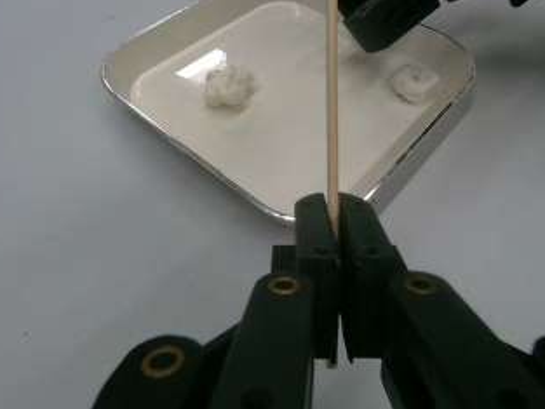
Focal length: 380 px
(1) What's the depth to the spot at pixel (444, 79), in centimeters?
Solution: Estimated at 21 cm.
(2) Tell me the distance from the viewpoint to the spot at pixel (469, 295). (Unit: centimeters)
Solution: 14 cm.
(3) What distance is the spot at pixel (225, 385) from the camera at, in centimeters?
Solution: About 5 cm from the camera.
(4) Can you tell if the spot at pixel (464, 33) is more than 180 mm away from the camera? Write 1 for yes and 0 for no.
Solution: 1
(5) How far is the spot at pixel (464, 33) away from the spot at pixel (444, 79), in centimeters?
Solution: Roughly 6 cm.
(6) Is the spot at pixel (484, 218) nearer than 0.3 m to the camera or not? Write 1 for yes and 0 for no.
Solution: 1
